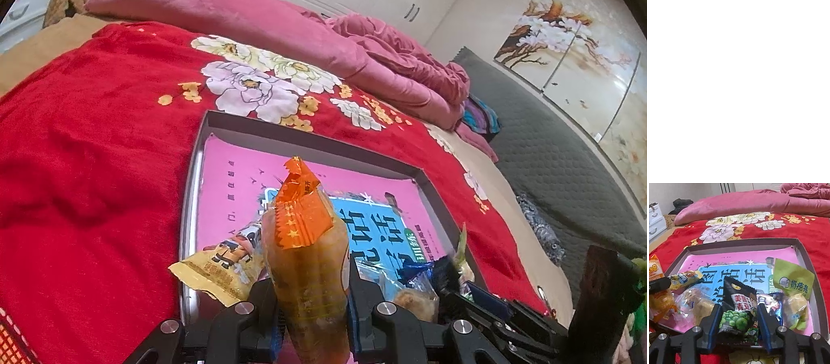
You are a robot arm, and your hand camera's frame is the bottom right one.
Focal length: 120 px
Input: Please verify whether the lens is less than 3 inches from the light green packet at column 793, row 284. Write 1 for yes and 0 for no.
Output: 0
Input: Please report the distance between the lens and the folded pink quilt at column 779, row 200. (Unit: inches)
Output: 20.0 inches
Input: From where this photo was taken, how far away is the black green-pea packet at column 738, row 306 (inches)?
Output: 4.6 inches
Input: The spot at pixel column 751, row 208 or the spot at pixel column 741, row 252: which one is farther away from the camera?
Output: the spot at pixel column 751, row 208
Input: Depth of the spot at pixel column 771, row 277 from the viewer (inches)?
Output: 8.2 inches
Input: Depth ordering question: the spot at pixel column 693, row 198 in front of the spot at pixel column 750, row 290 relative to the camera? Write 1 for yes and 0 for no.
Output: 0
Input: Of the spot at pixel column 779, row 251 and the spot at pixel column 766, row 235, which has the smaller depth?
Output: the spot at pixel column 779, row 251
